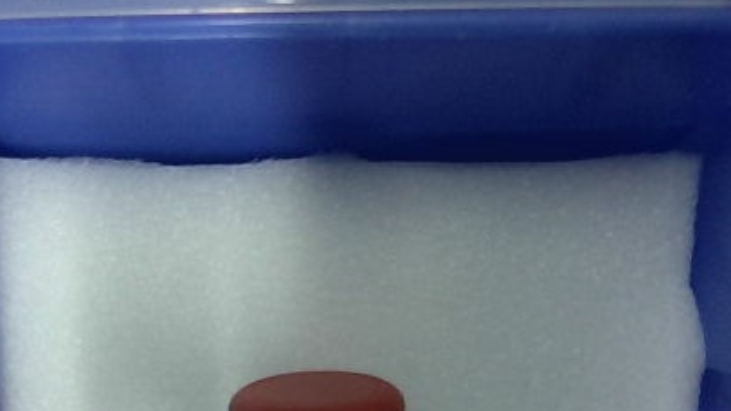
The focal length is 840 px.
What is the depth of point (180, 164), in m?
0.202
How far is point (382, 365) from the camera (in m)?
0.207
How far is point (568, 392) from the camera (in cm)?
20.9
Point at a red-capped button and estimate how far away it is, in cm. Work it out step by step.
Location: (306, 408)
Edge pixels: (231, 407), (404, 407)
Apparent size = 404 - 231 = 173 px
True size ≈ 3.9 cm
Depth = focal length * true size / apparent size = 840 * 3.9 / 173 = 18.9 cm
